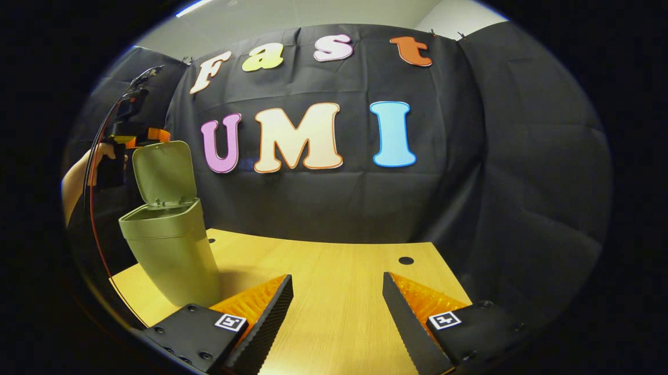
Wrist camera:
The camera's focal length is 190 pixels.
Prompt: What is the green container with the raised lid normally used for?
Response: It is normally used for holding rubbish.

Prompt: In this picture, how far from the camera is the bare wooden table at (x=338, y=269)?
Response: 60.4 cm

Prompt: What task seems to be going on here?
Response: Someone seems to be using grippers to open or close a small bin on a table.

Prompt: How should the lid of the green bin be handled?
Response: Gently, without forcing the hinge

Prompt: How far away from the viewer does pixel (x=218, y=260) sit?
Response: 59.3 cm

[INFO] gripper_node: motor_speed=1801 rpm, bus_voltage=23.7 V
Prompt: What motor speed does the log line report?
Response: 1801 rpm

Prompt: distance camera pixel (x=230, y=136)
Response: 80.5 cm

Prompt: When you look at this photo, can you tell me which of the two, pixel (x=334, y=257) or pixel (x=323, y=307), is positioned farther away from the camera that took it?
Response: pixel (x=334, y=257)

